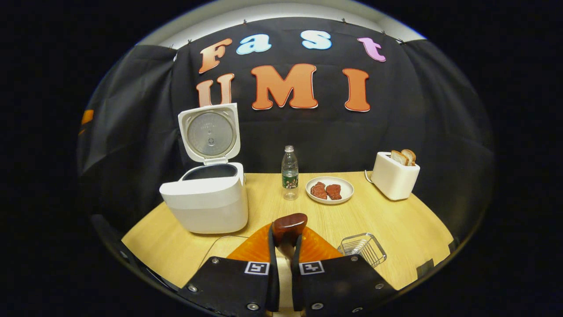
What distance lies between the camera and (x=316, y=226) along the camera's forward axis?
365 mm

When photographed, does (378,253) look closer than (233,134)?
Yes

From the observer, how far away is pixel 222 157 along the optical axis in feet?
1.72

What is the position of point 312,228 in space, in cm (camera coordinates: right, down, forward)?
(8.3, 21.5, 35.7)

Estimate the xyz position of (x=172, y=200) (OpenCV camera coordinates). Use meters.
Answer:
(-0.257, 0.101, 0.242)

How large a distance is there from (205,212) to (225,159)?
29.8 cm

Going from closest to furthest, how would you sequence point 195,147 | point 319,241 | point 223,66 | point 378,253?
point 319,241
point 378,253
point 195,147
point 223,66

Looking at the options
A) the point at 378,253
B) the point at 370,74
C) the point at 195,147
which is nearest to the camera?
the point at 378,253

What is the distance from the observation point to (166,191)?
0.795 ft

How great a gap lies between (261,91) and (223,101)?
24.5 cm

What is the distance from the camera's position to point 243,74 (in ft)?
2.17

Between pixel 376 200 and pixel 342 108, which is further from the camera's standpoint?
pixel 342 108

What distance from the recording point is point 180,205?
0.25 metres

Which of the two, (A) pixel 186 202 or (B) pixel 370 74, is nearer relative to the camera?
(A) pixel 186 202

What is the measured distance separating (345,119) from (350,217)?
58.4cm

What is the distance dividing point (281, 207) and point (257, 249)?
411mm

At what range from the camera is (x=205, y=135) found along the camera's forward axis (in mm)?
466

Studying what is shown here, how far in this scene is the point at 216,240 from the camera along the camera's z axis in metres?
0.30

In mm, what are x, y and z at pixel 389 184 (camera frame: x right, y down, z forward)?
(406, 100, 424)

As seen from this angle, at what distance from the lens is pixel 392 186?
408mm

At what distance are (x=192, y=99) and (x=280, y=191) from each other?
0.91 meters

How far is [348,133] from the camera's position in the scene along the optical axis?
0.73 m

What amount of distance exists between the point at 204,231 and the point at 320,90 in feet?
2.81
